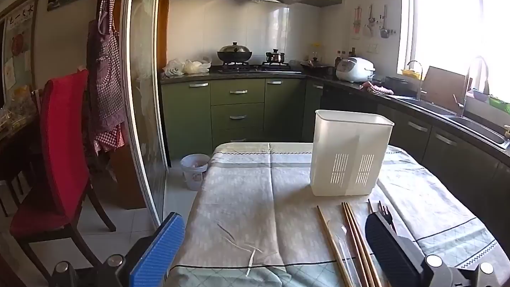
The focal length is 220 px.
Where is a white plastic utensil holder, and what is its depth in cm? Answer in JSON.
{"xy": [351, 158], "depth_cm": 38.1}
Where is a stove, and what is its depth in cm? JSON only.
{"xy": [253, 68], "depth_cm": 189.3}
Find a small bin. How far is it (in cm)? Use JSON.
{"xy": [194, 170], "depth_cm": 149.9}
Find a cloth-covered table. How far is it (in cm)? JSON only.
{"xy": [262, 206], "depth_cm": 38.7}
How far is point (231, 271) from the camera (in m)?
0.257
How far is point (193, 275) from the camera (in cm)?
24.1
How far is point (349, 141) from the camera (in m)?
0.364
